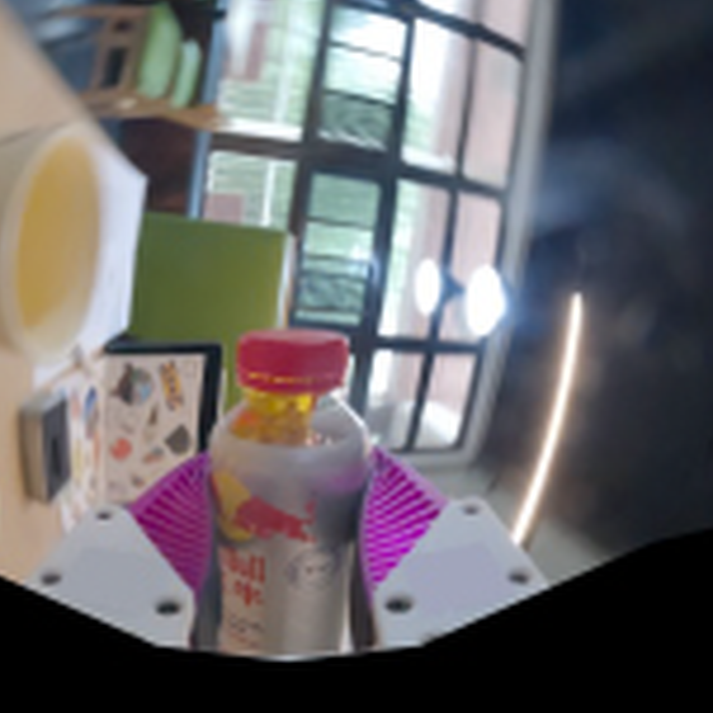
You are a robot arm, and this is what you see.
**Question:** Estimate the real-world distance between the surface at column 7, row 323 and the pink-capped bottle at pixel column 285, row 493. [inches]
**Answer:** about 4.7 inches

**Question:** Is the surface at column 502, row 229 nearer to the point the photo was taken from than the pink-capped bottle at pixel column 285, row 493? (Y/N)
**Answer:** N

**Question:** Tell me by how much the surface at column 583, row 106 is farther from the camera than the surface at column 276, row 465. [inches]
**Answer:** about 81.2 inches

